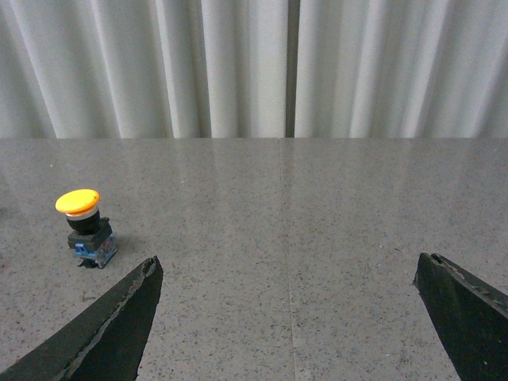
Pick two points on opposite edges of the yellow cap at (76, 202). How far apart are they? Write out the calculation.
Real span ≈ 3.7 cm
Endpoints: (56, 202), (98, 202)
Span in pixels = 98 − 56 = 42 px
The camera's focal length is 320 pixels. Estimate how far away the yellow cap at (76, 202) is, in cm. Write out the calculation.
Distance = focal length × real span / span in pixels = 320 × 3.7 / 42 = 28.2 cm
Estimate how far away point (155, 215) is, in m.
0.41
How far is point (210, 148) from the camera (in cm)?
60.7
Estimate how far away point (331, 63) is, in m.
0.62
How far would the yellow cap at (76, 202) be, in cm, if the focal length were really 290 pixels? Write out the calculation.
Distance = focal length × real span / span in pixels = 290 × 3.7 / 42 = 25.5 cm
